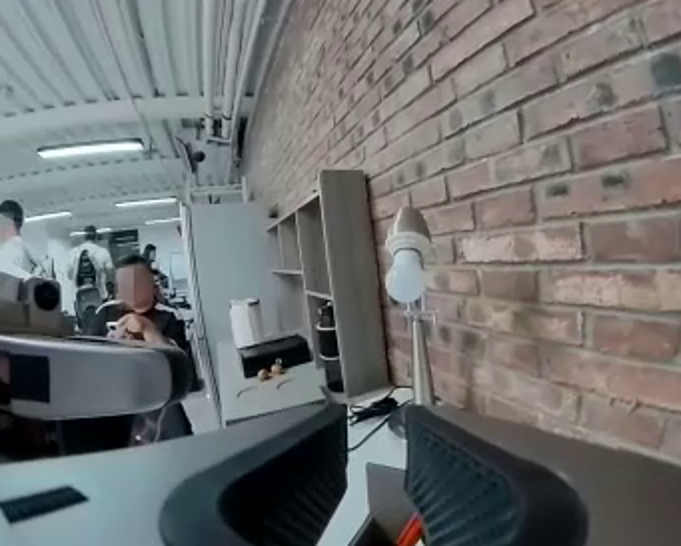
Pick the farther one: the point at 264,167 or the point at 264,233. The point at 264,167 is the more distant one.
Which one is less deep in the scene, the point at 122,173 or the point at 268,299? Closer: the point at 268,299
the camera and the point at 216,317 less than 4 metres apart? yes
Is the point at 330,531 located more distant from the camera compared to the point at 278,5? no
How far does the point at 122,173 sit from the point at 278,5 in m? About 3.39 metres.
